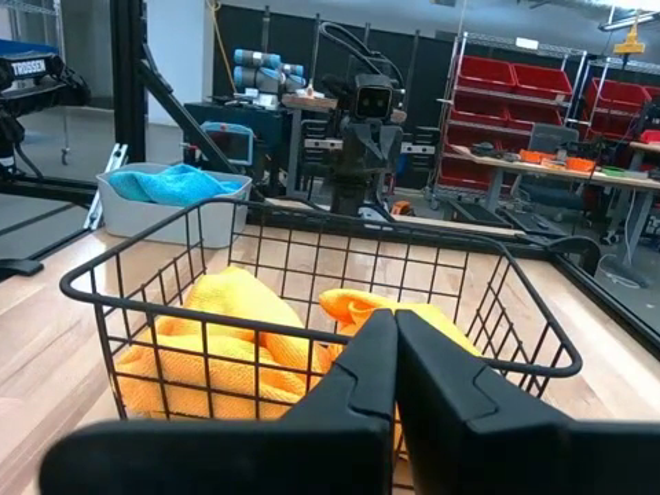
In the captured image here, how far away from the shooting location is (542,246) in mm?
753

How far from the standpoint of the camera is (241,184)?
698mm

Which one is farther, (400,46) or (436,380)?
(400,46)

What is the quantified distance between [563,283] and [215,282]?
1.797ft

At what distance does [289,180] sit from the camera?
2726 mm

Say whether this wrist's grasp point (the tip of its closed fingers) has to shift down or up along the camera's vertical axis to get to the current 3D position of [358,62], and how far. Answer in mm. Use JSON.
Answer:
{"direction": "up", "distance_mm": 276}

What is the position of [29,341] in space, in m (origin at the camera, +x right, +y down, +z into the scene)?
(-0.255, 0.080, 0.392)

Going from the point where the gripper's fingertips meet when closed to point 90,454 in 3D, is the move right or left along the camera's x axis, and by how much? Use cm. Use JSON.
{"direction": "left", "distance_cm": 3.6}

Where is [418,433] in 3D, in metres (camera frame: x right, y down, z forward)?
(0.016, 0.034, 0.080)

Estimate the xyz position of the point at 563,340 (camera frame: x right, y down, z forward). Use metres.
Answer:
(0.136, 0.054, 0.252)

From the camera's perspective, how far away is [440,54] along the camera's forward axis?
12.612 ft

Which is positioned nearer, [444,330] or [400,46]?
[444,330]

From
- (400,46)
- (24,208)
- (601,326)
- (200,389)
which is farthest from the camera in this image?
(400,46)

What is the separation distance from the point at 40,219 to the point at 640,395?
3251 millimetres

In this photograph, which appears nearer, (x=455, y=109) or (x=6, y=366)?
(x=6, y=366)

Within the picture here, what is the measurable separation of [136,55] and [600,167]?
328.8 centimetres

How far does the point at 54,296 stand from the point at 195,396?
29.3cm

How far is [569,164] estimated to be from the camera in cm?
287.6

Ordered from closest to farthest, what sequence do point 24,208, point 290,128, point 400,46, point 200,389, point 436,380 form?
point 436,380
point 200,389
point 290,128
point 24,208
point 400,46

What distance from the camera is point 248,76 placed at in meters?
2.622

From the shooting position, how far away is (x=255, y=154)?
2.689 meters

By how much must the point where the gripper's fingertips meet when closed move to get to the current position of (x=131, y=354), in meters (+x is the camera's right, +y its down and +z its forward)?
(-0.132, 0.043, 0.158)

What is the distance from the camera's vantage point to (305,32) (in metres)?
3.585

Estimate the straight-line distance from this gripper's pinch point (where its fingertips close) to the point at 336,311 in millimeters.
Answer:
255

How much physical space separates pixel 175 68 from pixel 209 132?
5.794ft

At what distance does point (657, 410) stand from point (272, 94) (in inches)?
102.08

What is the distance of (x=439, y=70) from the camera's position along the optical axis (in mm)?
3882
